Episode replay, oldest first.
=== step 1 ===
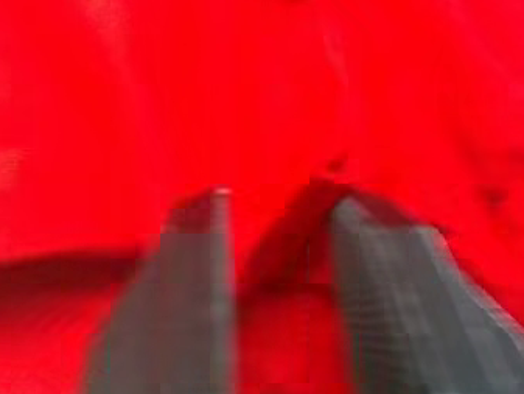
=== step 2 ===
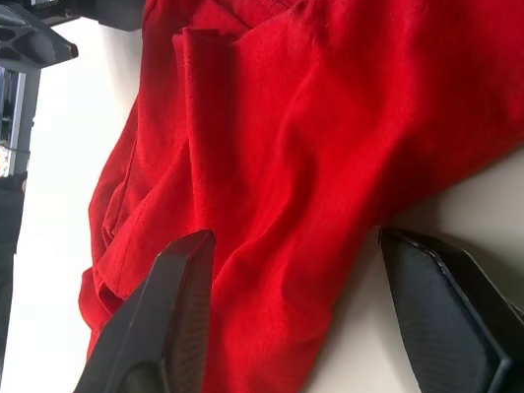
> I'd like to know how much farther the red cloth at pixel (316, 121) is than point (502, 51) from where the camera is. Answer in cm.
2.6 cm
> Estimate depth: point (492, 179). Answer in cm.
8.3 cm
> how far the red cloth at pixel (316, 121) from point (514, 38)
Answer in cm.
4.4 cm
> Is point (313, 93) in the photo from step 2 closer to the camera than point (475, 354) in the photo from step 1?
no
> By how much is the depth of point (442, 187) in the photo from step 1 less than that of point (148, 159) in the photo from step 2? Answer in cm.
4.9 cm
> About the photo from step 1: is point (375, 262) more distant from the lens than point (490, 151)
no
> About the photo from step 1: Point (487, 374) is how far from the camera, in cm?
6.4 cm
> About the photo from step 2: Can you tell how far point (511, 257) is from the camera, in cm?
8.1 cm
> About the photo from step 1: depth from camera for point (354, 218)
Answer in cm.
8.4 cm
